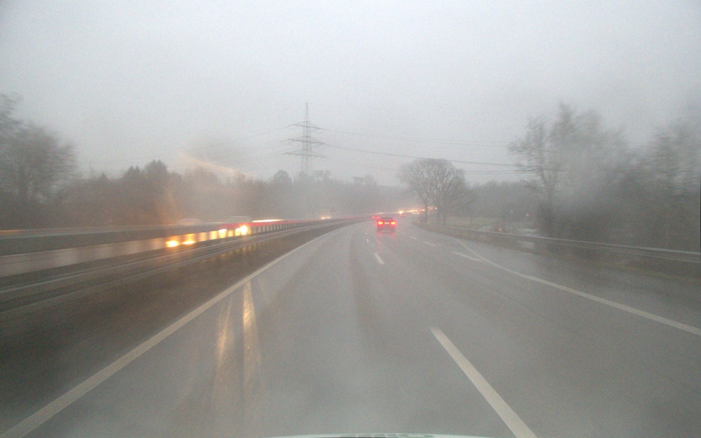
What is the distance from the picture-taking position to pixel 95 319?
859 cm

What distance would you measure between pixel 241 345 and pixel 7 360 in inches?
93.1

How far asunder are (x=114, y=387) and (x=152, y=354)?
1.17 m

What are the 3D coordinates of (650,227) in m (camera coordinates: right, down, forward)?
(14.75, 0.60, 29.58)

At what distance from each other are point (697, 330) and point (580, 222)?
949 inches

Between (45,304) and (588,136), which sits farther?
(588,136)

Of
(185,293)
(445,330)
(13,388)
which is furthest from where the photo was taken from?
(185,293)

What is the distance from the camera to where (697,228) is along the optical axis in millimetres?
26539

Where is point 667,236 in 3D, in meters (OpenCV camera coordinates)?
(12.71, 0.81, 24.05)

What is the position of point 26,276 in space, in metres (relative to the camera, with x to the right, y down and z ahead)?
(-4.39, 0.77, 7.84)

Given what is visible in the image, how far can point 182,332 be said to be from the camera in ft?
25.7

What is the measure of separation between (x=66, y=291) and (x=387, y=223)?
179 ft

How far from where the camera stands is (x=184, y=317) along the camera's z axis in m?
8.71

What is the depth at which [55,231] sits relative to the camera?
7.57 m

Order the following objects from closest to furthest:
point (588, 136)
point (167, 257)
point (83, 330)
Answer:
point (83, 330), point (167, 257), point (588, 136)

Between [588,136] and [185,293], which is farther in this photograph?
[588,136]

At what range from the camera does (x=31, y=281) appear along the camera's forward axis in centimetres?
752

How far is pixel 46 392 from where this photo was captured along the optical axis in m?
5.13

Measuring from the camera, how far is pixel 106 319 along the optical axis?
8.31 metres

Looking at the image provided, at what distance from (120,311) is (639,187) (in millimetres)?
28237

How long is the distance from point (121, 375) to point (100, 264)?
15.7ft

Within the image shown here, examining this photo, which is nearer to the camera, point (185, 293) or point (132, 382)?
point (132, 382)

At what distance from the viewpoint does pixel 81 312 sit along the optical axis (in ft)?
31.2
